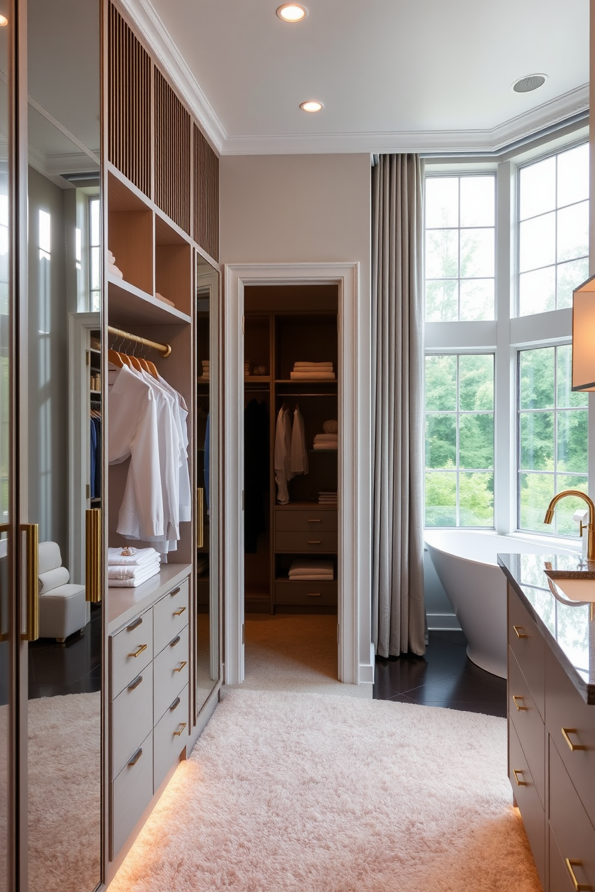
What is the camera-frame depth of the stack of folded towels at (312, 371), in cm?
500.0
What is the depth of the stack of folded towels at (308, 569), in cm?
493.4
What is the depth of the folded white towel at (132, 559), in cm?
247.9
